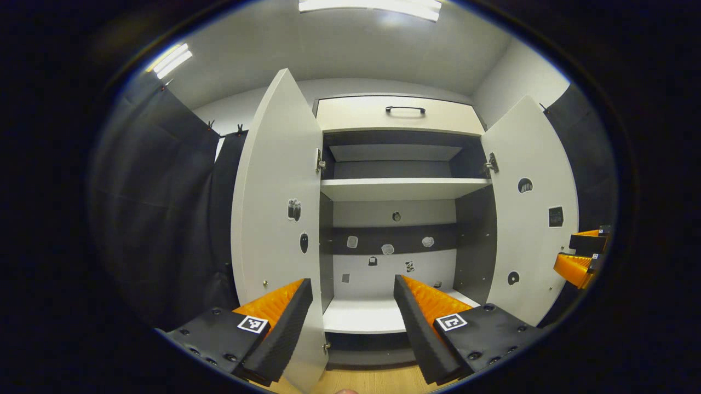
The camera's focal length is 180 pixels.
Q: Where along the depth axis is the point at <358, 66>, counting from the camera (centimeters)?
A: 141.3 centimeters or so.
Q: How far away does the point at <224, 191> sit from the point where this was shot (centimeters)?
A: About 80.2 centimeters from the camera.
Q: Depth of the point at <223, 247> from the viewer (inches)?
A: Around 28.9 inches.
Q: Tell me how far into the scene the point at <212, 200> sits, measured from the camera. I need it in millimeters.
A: About 768 millimeters from the camera.
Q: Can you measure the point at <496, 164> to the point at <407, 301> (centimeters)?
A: Estimated: 44.6 centimeters.
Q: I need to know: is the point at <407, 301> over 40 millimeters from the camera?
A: Yes.
